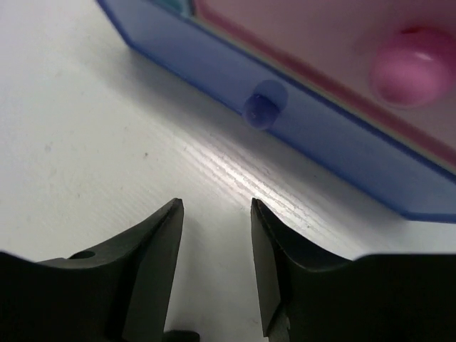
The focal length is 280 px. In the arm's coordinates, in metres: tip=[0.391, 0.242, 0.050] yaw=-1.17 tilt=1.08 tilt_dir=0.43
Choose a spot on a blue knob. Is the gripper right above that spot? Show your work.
Blue knob: at (260, 113)
Spot straight below the gripper: (221, 210)
Gap right in the image ≈ 0.024 m
Gap up in the image ≈ 0.046 m
Image right, in the arm's axes = (cos(yaw), sin(yaw)) = (cos(-1.17), sin(-1.17)) = (0.390, -0.921)
Image up, in the arm's axes = (-sin(yaw), cos(yaw)) = (0.921, 0.390)
Move = gap right · image right + gap up · image up = 0.024 · (0.390, -0.921) + 0.046 · (0.921, 0.390) = (0.052, -0.004) m
New position = tip + move = (0.391, 0.242) + (0.052, -0.004) = (0.443, 0.238) m
Length of the move = √(0.052² + (-0.004)²) = 0.052 m
Lined up (within 0.02 m)? 0.052 ≥ 0.02, so no
